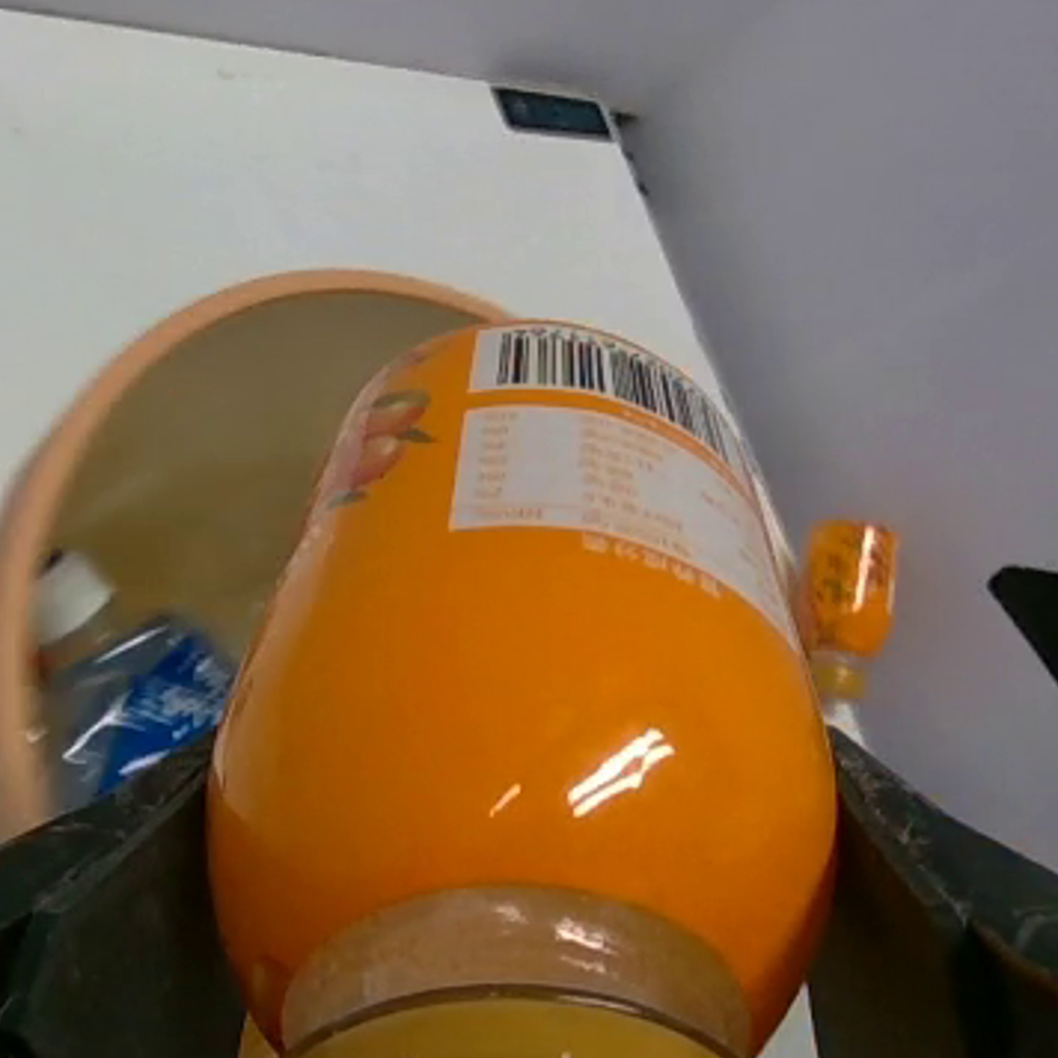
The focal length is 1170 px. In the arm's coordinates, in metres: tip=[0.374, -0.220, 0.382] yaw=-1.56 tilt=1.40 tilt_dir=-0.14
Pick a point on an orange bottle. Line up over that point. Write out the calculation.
Orange bottle: at (521, 809)
Going straight down, the gripper lands at: (533, 745)
Offset right in the image ≈ -0.033 m
Offset up in the image ≈ -0.025 m
Image right, in the arm's axes = (cos(yaw), sin(yaw)) = (cos(-1.56), sin(-1.56)) = (0.011, -1.000)
Image up, in the arm's axes = (-sin(yaw), cos(yaw)) = (1.000, 0.011)
Move = offset right * image right + offset up * image up = -0.033 * (0.011, -1.000) + (-0.025) * (1.000, 0.011) = (-0.025, 0.033) m
Target = tip + move = (0.374, -0.220) + (-0.025, 0.033) = (0.349, -0.187) m
Distance to move = sqrt((-0.025)^2 + 0.033^2) = 0.041 m
Already lined up (within 0.02 m)? 0.041 >= 0.02, so no
